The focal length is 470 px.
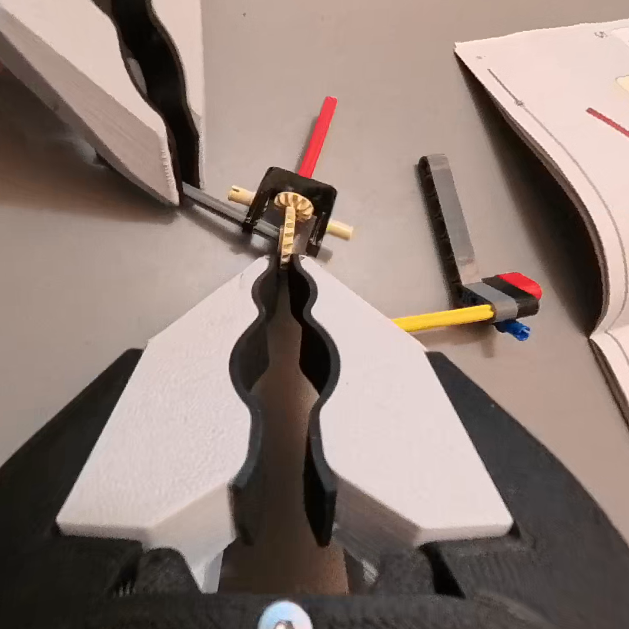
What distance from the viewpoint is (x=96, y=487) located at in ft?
0.219

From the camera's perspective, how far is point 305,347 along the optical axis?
10.8 centimetres

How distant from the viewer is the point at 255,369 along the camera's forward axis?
10.6 centimetres

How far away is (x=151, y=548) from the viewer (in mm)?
61

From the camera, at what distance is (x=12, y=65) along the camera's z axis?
0.332ft

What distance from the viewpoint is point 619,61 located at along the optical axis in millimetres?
205

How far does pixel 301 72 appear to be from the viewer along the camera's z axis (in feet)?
0.571

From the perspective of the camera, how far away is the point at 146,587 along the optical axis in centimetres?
5.6

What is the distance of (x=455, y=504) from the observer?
2.70 inches
